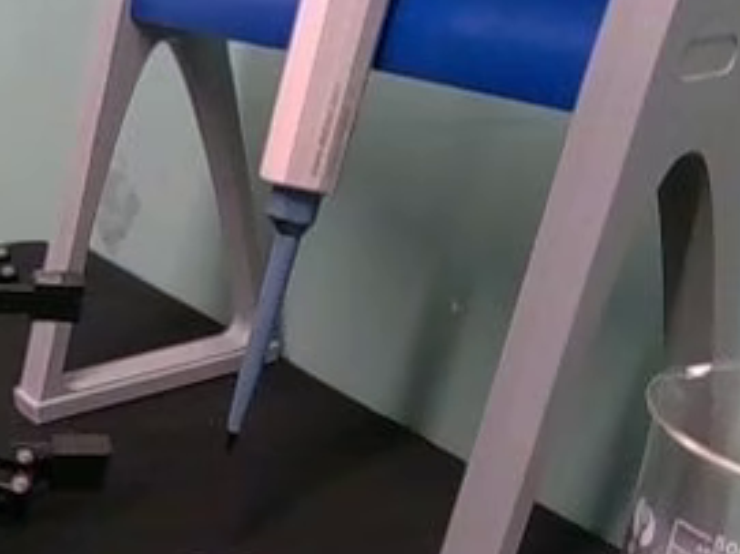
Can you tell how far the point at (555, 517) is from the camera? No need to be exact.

20 in

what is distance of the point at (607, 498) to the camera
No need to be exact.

20 in

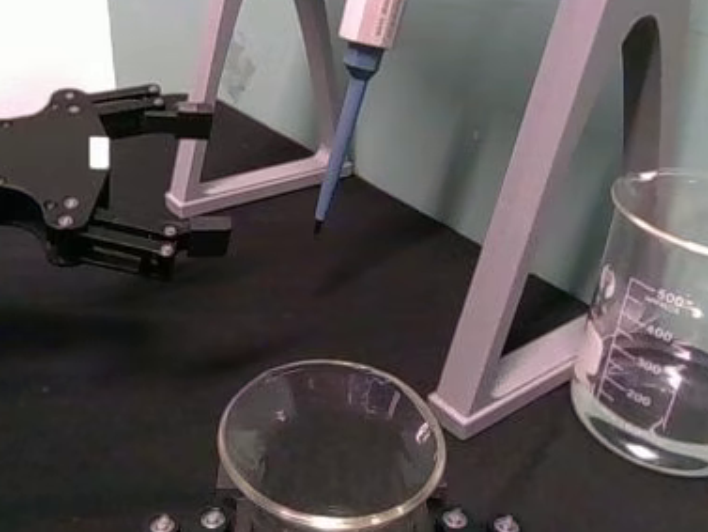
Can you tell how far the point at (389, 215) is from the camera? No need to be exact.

23 in

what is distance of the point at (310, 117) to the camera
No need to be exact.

27 in

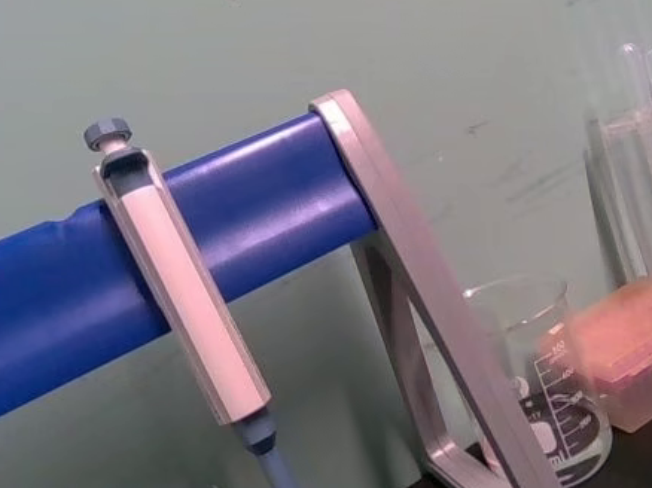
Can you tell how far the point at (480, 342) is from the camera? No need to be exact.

13 in

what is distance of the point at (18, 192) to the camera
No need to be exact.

17 in

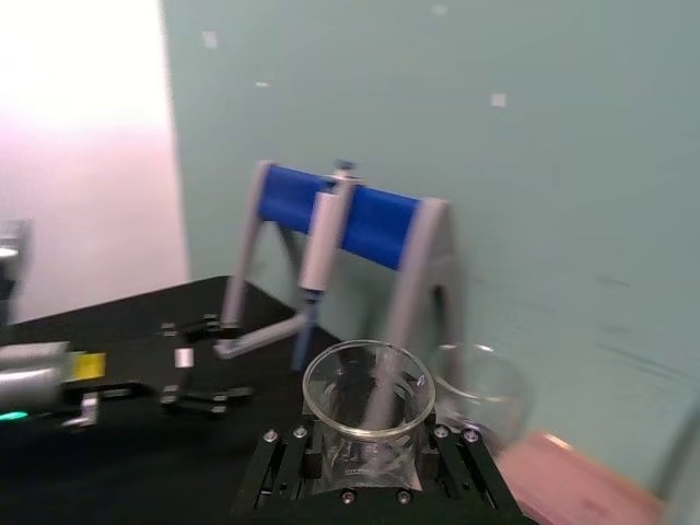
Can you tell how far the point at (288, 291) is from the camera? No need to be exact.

31 in

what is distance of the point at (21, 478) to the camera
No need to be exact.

16 in

